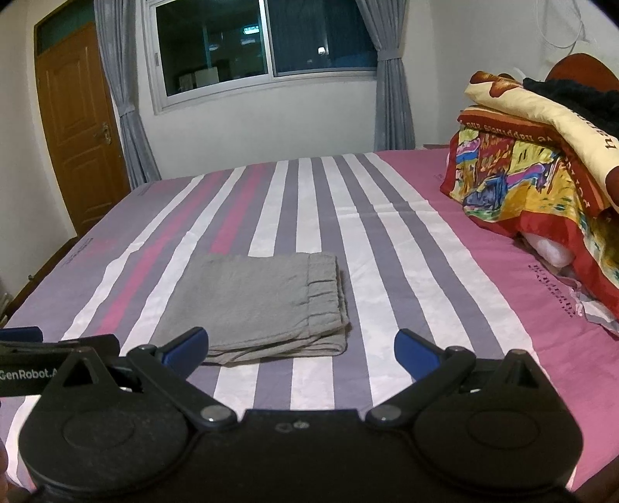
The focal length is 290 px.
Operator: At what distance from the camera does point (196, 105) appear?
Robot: Maybe 67.9 in.
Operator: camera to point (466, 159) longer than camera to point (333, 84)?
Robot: No
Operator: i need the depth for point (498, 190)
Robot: It's about 22.9 in away.
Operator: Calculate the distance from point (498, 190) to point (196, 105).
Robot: I'd say 76.2 in.
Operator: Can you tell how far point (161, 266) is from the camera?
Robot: I'd estimate 24.6 in.
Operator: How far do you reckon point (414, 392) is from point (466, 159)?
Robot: Approximately 35.1 in.
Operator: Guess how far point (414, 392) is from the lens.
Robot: Maybe 2.5 in.
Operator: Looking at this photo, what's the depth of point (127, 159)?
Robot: I'd estimate 67.7 in.
